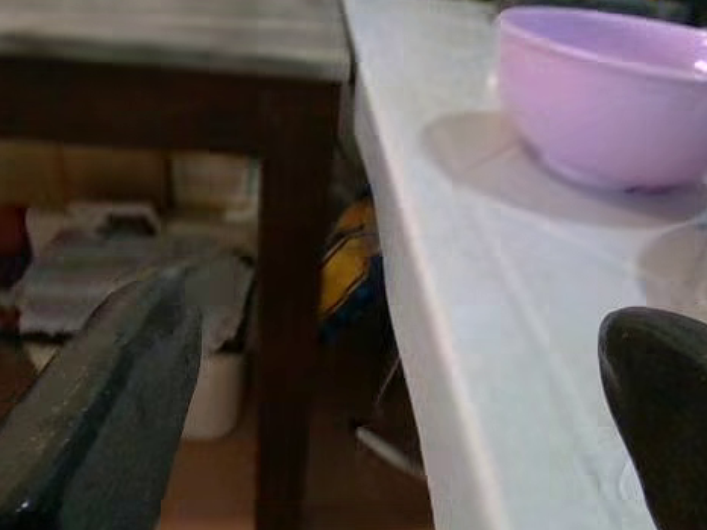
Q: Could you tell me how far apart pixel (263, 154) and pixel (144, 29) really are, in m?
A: 0.124 metres
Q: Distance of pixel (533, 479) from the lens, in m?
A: 0.146 metres
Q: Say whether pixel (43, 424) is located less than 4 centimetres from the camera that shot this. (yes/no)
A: No
